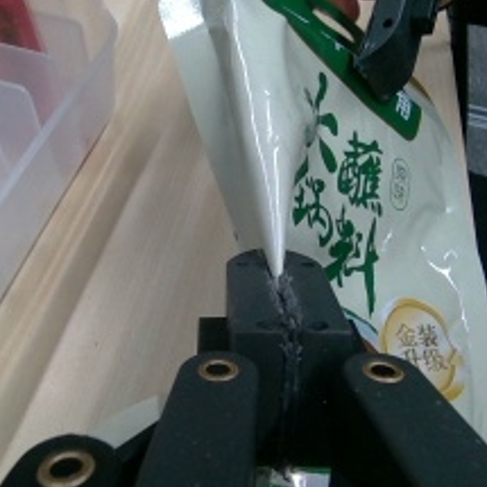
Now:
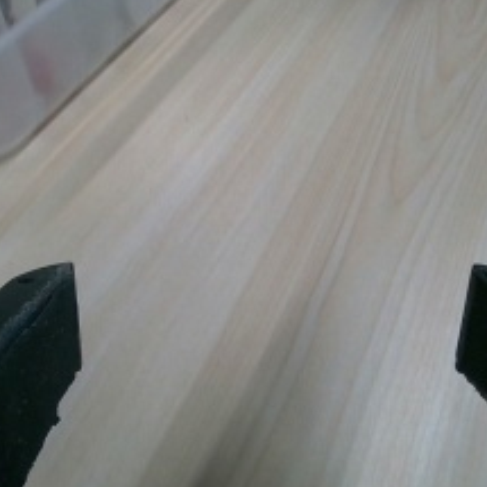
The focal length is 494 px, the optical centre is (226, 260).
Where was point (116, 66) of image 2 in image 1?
[12, 298]
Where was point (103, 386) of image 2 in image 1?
out of view
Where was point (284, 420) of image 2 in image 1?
out of view
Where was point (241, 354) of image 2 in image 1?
out of view
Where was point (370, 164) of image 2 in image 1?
hidden
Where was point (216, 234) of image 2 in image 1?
hidden
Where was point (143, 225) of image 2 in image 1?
out of view
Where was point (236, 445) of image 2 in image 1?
out of view
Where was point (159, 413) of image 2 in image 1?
out of view
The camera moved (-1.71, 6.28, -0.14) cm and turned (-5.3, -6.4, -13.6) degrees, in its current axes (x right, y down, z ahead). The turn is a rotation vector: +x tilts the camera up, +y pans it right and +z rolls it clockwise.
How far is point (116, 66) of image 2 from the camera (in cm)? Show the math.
Same point in image 1: (12, 298)
Lens distortion: small
Corrected for the turn = (12, 298) rotated by (5.3, 6.4, 13.6) degrees = (77, 209)
Parallax in y = 209 - 66 = 143 px
Pixels from centre = 209 - 260 = -51 px
Depth = (focal length * move down - pixels from centre * move ahead) / parallax = (494 * 6.28 - (-51) * (-0.14)) / 143 = (3102.32 - 7.14) / 143 = 3095.18 / 143 = 21.6 cm
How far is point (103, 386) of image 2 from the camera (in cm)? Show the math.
Same point in image 1: out of view, so can't triangulate
Depth ≈ 14.9 cm
